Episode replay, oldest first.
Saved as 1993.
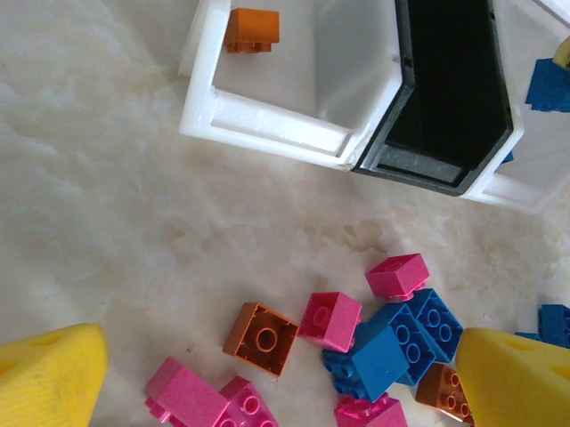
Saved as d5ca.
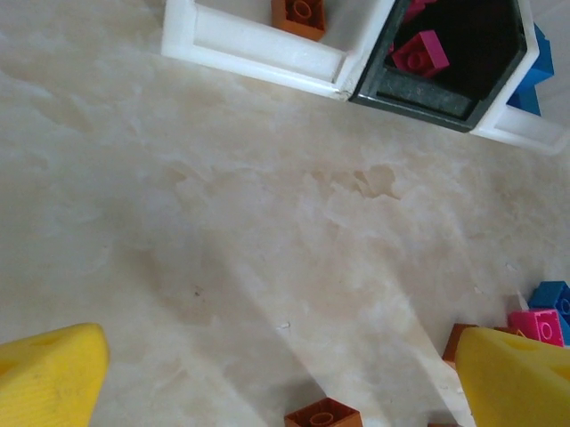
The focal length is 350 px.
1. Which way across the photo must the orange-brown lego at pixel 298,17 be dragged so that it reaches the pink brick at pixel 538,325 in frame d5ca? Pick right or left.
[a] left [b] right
b
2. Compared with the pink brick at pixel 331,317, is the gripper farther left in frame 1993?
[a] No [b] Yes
b
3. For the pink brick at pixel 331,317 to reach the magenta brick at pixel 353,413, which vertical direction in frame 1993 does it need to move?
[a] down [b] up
a
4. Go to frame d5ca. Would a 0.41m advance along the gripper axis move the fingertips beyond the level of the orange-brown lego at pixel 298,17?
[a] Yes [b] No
a
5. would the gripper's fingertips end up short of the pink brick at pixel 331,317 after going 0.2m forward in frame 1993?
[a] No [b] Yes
a
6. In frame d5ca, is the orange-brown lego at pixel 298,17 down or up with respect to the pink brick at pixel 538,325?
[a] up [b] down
a
